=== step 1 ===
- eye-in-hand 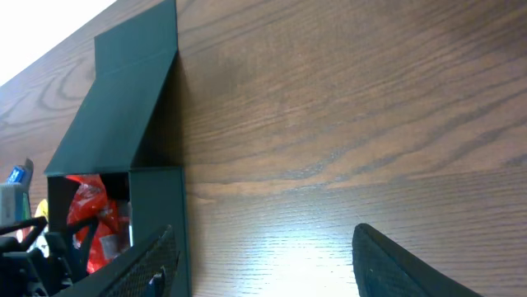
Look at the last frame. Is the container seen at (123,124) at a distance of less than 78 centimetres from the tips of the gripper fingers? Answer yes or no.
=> yes
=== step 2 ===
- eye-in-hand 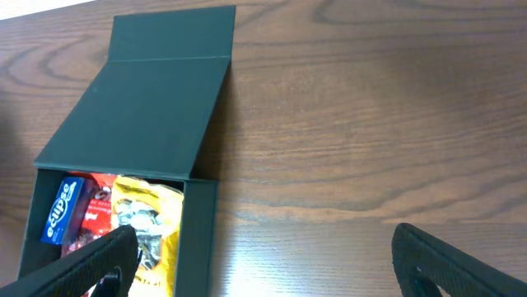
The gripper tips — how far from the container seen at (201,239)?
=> approx. 22.7 centimetres
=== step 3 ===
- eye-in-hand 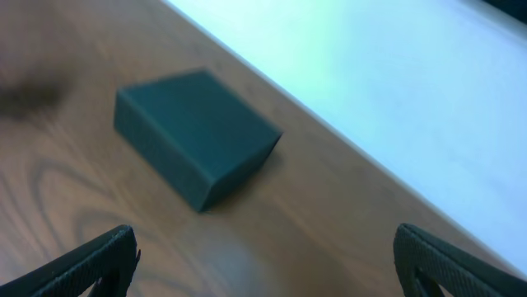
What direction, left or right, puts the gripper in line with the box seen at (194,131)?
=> left
